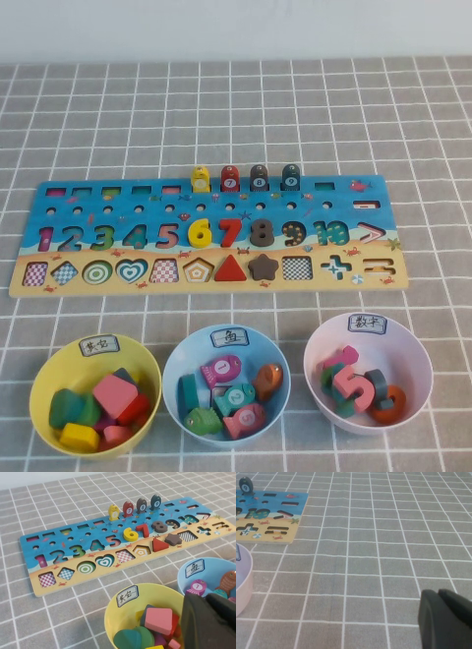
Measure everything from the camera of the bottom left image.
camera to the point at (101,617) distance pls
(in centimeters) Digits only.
34.6
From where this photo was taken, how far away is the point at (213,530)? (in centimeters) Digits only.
51.3
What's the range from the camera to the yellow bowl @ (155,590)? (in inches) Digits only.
12.9
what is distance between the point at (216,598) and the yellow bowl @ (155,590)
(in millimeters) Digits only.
223
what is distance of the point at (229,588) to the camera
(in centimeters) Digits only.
36.0
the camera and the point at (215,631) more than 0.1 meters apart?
No
